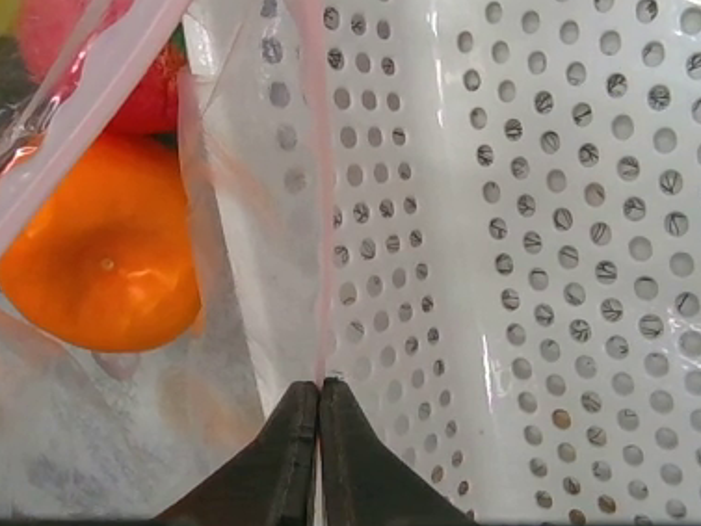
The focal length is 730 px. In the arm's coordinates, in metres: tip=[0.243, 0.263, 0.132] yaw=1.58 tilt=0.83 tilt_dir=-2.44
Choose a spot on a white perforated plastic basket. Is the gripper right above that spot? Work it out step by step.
White perforated plastic basket: pixel (625, 88)
Spot straight below the gripper: (520, 289)
Error right in the image: about 0.026 m
Error up in the image: about 0.064 m
Image right, in the arm's axes = (cos(yaw), sin(yaw)) = (cos(1.58), sin(1.58)) = (-0.009, 1.000)
Image up, in the arm's axes = (-sin(yaw), cos(yaw)) = (-1.000, -0.009)
Move = error right * image right + error up * image up = 0.026 * (-0.009, 1.000) + 0.064 * (-1.000, -0.009) = (-0.064, 0.025) m
New position = tip + move = (0.243, 0.263) + (-0.064, 0.025) = (0.179, 0.288) m
Length of the move = sqrt((-0.064)^2 + 0.025^2) = 0.069 m
Lined up (within 0.02 m)? 0.069 >= 0.02, so no
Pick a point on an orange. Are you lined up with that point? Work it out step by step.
Orange: pixel (99, 274)
Spot straight below the gripper: (520, 289)
Error right in the image: about -0.126 m
Error up in the image: about 0.001 m
Image right, in the arm's axes = (cos(yaw), sin(yaw)) = (cos(1.58), sin(1.58)) = (-0.009, 1.000)
Image up, in the arm's axes = (-sin(yaw), cos(yaw)) = (-1.000, -0.009)
Move = error right * image right + error up * image up = -0.126 * (-0.009, 1.000) + 0.001 * (-1.000, -0.009) = (0.000, -0.126) m
New position = tip + move = (0.243, 0.263) + (0.000, -0.126) = (0.243, 0.137) m
Length of the move = sqrt(0.000^2 + (-0.126)^2) = 0.126 m
Lined up (within 0.02 m)? 0.126 >= 0.02, so no
